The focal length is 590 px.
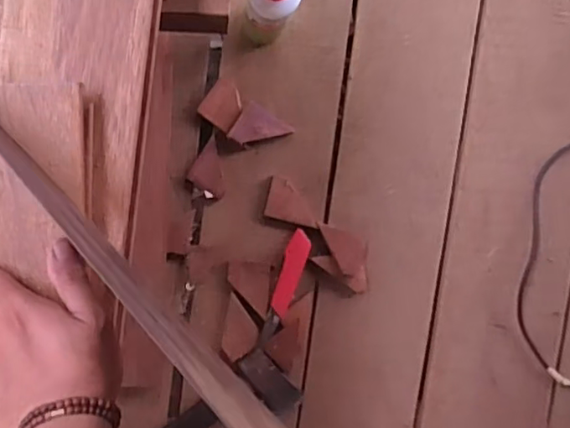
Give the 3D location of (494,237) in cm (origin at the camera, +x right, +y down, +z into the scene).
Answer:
(31.2, 3.5, 95.9)

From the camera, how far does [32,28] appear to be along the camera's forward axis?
15.63 inches

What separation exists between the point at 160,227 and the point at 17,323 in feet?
1.743

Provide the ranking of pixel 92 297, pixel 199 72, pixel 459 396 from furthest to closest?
pixel 459 396, pixel 199 72, pixel 92 297

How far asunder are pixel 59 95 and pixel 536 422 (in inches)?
36.57

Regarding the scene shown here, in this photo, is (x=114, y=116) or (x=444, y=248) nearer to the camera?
(x=114, y=116)

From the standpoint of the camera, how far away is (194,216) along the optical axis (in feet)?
3.013

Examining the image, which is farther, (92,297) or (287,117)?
(287,117)

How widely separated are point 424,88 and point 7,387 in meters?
0.747

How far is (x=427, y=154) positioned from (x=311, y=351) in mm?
353

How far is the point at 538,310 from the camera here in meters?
0.996

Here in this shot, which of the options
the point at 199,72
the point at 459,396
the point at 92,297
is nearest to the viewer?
the point at 92,297

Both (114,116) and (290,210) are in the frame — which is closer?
(114,116)

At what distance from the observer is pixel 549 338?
99.9 centimetres

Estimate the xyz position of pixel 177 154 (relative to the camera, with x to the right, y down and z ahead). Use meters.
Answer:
(-0.166, -0.091, 0.890)

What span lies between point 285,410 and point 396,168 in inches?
16.61

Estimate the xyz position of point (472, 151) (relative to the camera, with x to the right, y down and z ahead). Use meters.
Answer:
(0.276, -0.095, 0.942)

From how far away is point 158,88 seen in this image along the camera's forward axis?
85.1 centimetres

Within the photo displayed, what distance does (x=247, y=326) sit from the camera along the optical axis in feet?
3.064

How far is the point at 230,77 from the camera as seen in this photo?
88.9cm

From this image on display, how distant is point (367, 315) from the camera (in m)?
0.957

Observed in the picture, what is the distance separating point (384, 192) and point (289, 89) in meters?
0.216

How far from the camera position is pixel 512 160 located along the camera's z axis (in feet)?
3.095
